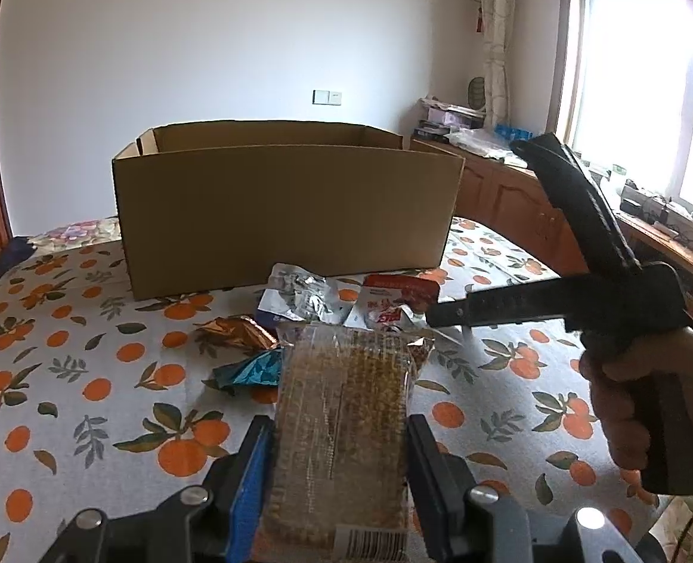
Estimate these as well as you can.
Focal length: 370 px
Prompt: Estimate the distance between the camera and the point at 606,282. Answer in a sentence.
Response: From where the picture was taken, the point at 606,282 is about 0.15 meters away.

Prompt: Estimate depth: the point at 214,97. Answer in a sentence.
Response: The point at 214,97 appears at a camera distance of 1.71 meters.

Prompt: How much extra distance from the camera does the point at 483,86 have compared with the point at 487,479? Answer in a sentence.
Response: The camera's distance to the point at 483,86 is greater than its distance to the point at 487,479 by 1.90 meters.

